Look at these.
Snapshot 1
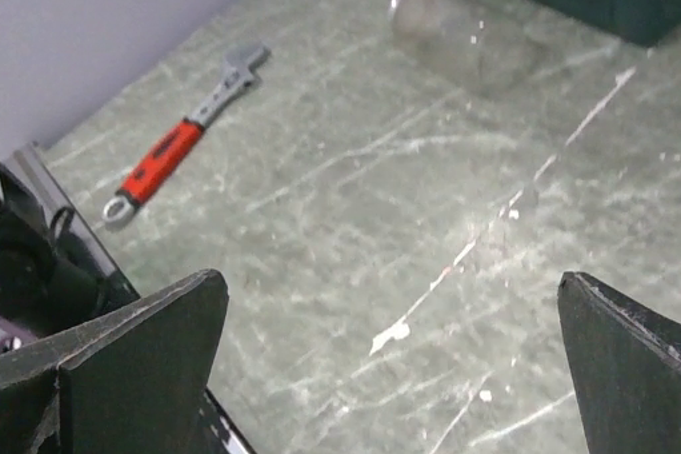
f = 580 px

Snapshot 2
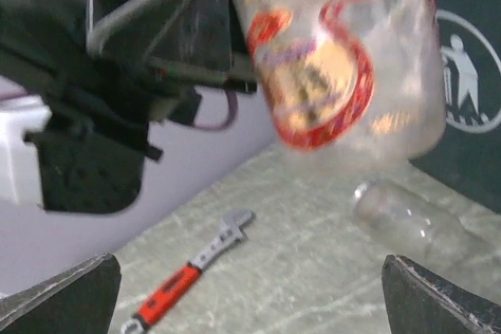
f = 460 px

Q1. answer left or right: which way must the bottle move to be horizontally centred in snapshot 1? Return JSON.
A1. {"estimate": "left"}

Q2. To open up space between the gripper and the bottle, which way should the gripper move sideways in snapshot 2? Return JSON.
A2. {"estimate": "left"}

